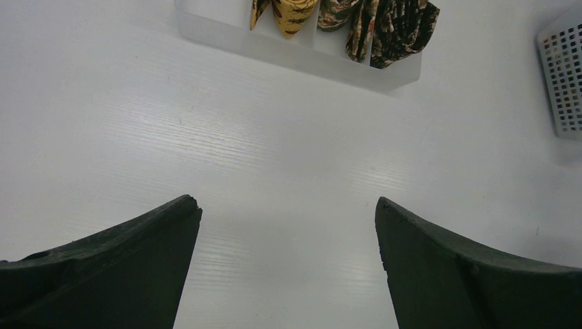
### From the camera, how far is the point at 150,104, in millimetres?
The depth is 322 millimetres.

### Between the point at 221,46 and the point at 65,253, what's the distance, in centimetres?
Estimated: 30.5 centimetres.

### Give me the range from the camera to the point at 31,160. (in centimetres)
Estimated at 28.7 centimetres.

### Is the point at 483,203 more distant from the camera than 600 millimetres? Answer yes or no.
no

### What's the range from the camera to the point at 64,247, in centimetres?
Maybe 8.3 centimetres.

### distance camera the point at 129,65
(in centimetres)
31.5 centimetres.

